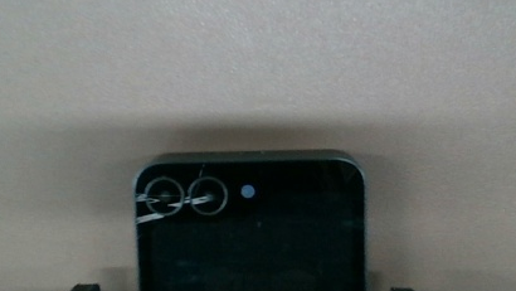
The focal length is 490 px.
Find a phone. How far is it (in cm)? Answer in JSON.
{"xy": [252, 237], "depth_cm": 14.6}
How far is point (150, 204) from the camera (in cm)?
14.5
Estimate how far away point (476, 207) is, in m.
0.161
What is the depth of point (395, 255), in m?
0.163
